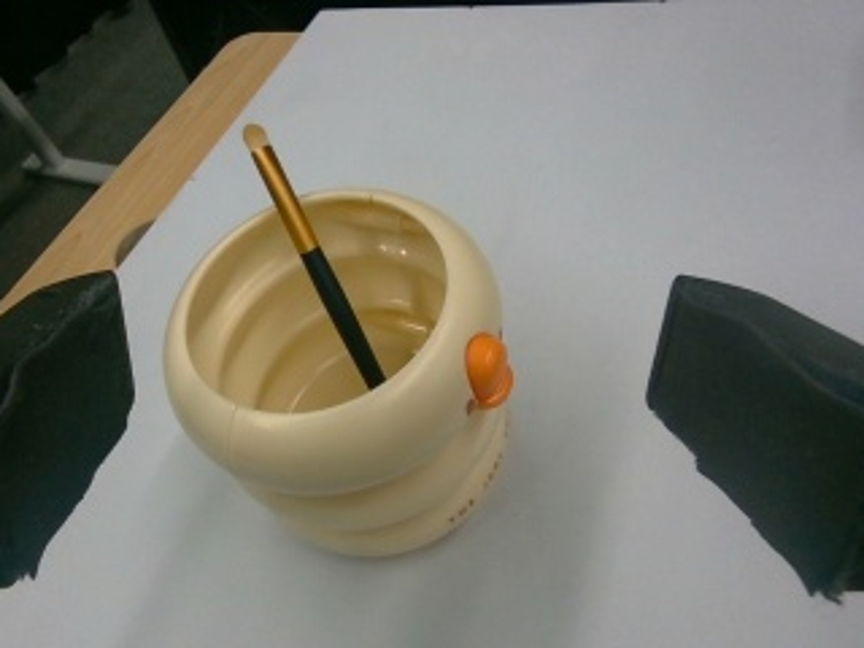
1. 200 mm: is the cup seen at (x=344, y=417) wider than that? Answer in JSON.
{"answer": false}
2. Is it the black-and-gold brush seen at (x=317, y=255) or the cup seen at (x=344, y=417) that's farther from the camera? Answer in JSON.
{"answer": "black-and-gold brush"}
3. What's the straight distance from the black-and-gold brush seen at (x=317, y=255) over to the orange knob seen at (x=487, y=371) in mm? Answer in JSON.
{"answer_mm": 69}
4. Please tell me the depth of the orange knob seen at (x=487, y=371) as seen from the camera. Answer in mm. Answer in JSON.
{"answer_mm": 150}
